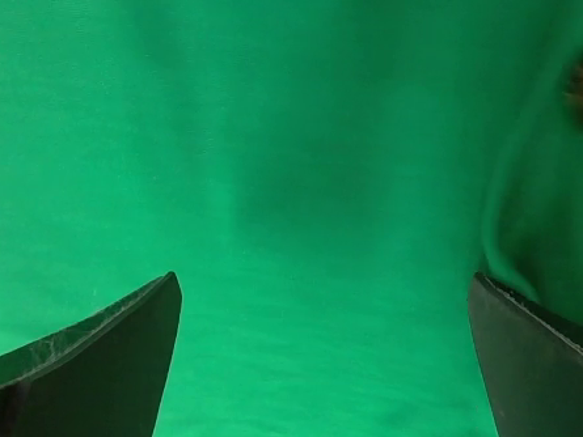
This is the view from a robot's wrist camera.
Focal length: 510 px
Operator: What side-to-side motion aligns the claw with the green cloth at pixel <295, 106>? I need it in cm.
Robot: 0.7 cm left
Operator: How far in the gripper's pointing direction does the green cloth at pixel <295, 106> lie beyond the fingertips? I need it in cm.
Robot: 3.7 cm
